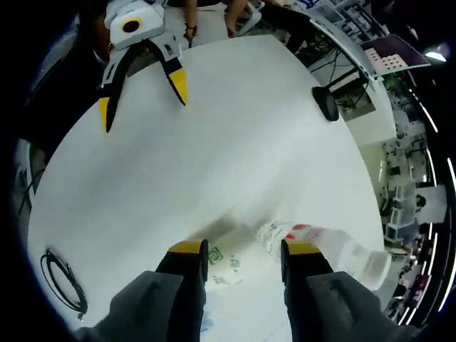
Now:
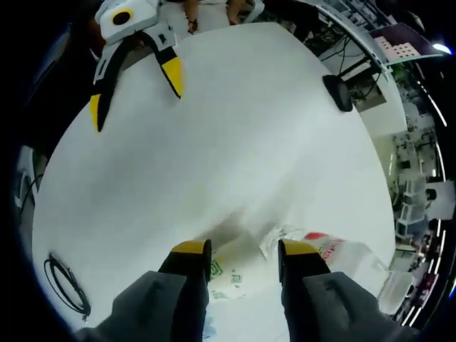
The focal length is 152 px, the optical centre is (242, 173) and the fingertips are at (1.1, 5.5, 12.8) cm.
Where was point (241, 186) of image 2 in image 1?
[235, 186]
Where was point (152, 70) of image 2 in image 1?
[157, 77]
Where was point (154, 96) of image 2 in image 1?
[158, 101]
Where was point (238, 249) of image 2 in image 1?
[236, 237]
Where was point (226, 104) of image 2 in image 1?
[224, 112]
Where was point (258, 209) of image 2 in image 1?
[251, 207]
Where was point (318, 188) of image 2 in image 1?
[306, 189]
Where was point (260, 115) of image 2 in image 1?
[254, 123]
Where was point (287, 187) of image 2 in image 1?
[278, 187]
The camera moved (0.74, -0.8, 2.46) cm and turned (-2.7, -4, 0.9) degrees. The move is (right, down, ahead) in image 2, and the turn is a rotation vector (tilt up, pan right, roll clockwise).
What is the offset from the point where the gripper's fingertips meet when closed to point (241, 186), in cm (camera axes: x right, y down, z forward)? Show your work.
Match in image 1: (235, 186)
Lens distortion: small
With the camera's turn undone = (235, 186) rotated by (2.7, 4, -0.9) degrees = (246, 179)
Parallax in y = 179 - 186 = -7 px, too small to triangulate
Depth ~ 19.1 cm
Right of the camera = (x - centre x) * depth / focal length = (241 - 242) * 19.1 / 152 = -0.1 cm
Down from the camera = (y - centre y) * depth / focal length = (186 - 173) * 19.1 / 152 = 1.6 cm
From the fingertips = (right, down, depth) - fingertips = (-0.1, 1.6, 19.1) - (1.1, 5.5, 12.8) = (-1.2, -3.9, 6.3) cm
If I closed now, would that point be between the fingertips? no
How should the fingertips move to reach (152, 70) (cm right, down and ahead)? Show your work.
Match in image 1: (157, 77)
Lens distortion: too large to triangulate
Depth ~ 16.1 cm
Right of the camera ~ -14.0 cm
Down from the camera ~ -16.0 cm
From the fingertips = (right, down, depth) - fingertips = (-14.0, -16.0, 16.1) - (1.1, 5.5, 12.8) = (-15.1, -21.5, 3.3) cm
If I closed now, would that point be between the fingertips? no
